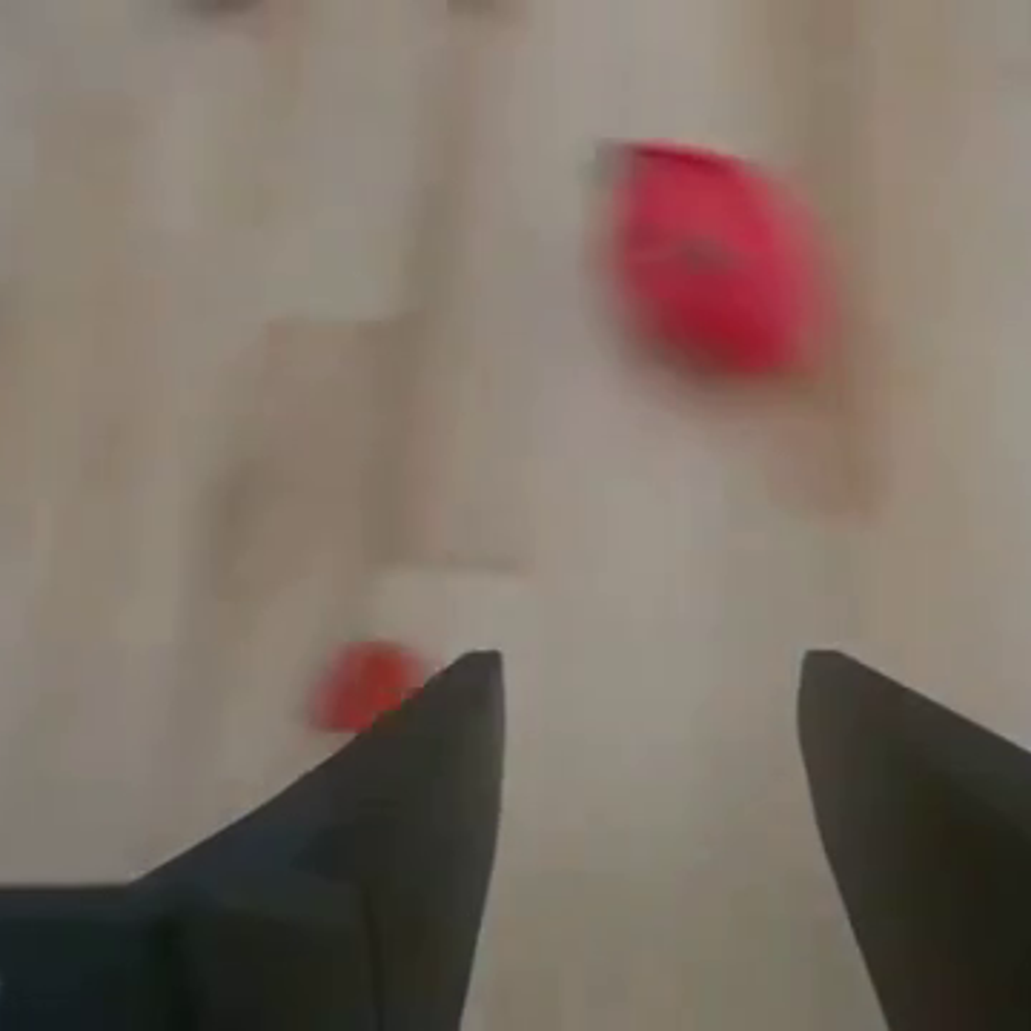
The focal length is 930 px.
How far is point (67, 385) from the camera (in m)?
0.281
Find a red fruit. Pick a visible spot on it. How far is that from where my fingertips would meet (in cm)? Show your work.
Where the fingertips would meet: pixel (666, 679), depth ≈ 10.9 cm
Red fruit: pixel (714, 247), depth ≈ 22.8 cm
Ahead = object depth − fingertip depth = 22.8 − 10.9 = 11.9 cm
Right of the fingertips ≈ 2.3 cm
Down from the fingertips ≈ -8.6 cm
Distance = √(ahead² + right² + down²) = √(11.9² + 2.3² + (-8.6)²) = 14.9 cm
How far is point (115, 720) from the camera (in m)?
0.244
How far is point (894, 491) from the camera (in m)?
0.248
